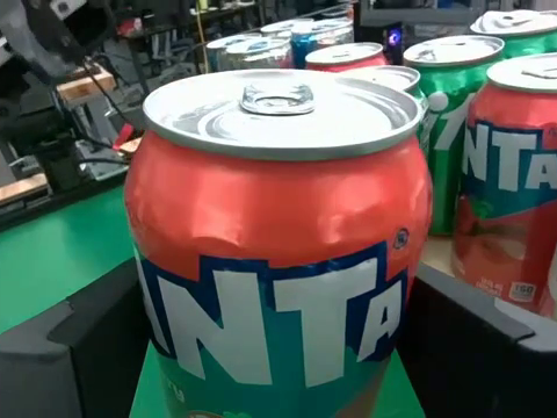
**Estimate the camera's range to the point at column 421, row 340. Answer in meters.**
0.089 meters.

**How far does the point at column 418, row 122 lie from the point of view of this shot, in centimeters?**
About 7.3 centimeters from the camera.

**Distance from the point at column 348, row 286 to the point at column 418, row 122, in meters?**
roughly 0.033 meters

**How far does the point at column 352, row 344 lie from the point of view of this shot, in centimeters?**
Somewhere near 7.4 centimeters.

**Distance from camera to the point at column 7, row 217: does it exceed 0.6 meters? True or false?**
false

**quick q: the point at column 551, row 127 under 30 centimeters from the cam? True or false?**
true

